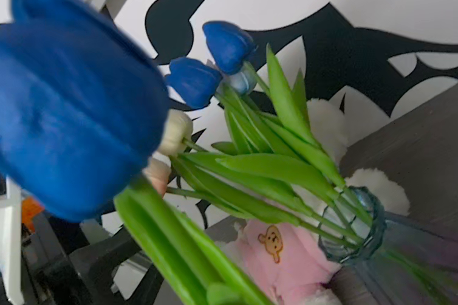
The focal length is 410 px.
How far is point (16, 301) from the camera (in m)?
0.228
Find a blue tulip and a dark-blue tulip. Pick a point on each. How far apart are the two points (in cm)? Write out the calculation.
Blue tulip: pixel (195, 79), depth ≈ 30.9 cm
Dark-blue tulip: pixel (228, 42), depth ≈ 31.3 cm
Gap in the image plane ≈ 3.7 cm
Depth gap = 31.3 - 30.9 = 0.4 cm
Straight-line distance = √(gap in the image plane² + depth gap²) = √(3.7² + 0.4²) = 3.7 cm
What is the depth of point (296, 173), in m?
0.321
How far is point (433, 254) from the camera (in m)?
0.315
